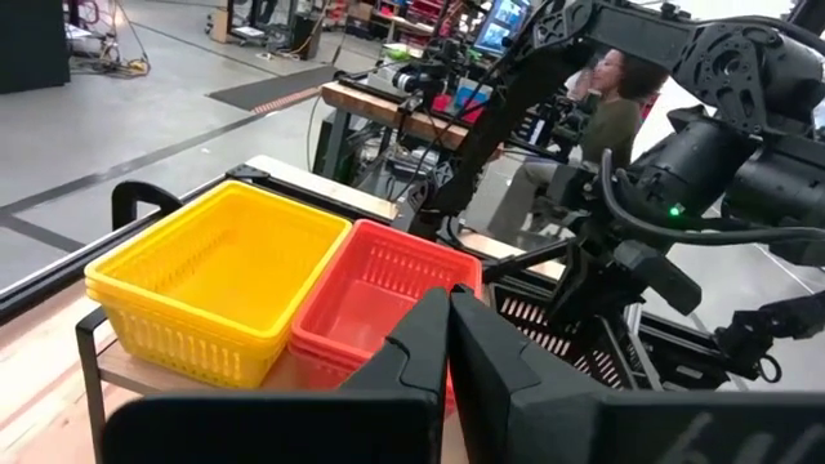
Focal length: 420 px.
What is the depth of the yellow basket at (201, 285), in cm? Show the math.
Real span ~ 15.3 cm
Edges: (154, 362), (252, 187)
Apparent span = sqrt((252 - 154)**2 + (362 - 187)**2) = 201 px
Distance from the camera = focal length * real span / apparent span = 420 * 15.3 / 201 = 32.0 cm
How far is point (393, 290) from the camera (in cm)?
37.4
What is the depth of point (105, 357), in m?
0.26
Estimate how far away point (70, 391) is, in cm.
38.5
